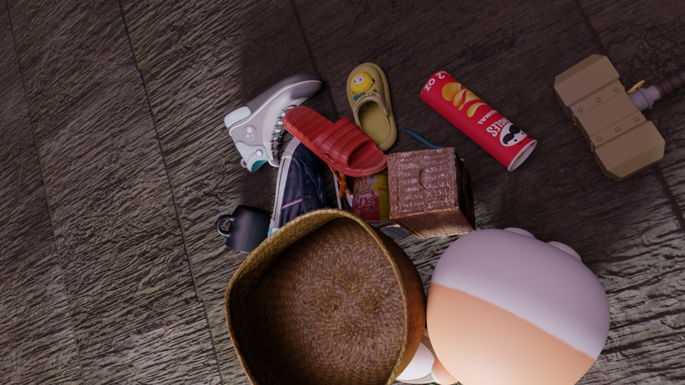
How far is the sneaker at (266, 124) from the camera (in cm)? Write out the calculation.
Edges: (231, 138), (322, 83)
Real span across the line of sight ~ 23.7 cm
Span in the image = sqrt((322 - 231)**2 + (138 - 83)**2) = 106 px
Focal length ~ 490 px
Distance from the camera = focal length * real span / span in the image = 490 * 23.7 / 106 = 109.6 cm
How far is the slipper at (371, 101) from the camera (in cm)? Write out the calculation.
Edges: (364, 63), (381, 150)
Real span across the line of sight ~ 18.2 cm
Span in the image = sqrt((381 - 364)**2 + (150 - 63)**2) = 89 px
Distance from the camera = focal length * real span / span in the image = 490 * 18.2 / 89 = 100.2 cm
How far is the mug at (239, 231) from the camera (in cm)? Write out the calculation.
Edges: (215, 227), (268, 227)
Real span across the line of sight ~ 12.0 cm
Span in the image = 268 - 215 = 53 px
Distance from the camera = focal length * real span / span in the image = 490 * 12.0 / 53 = 110.9 cm
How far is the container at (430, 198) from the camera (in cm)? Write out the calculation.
Edges: (430, 149), (430, 237)
Real span across the line of sight ~ 15.6 cm
Span in the image = 237 - 149 = 88 px
Distance from the camera = focal length * real span / span in the image = 490 * 15.6 / 88 = 86.9 cm
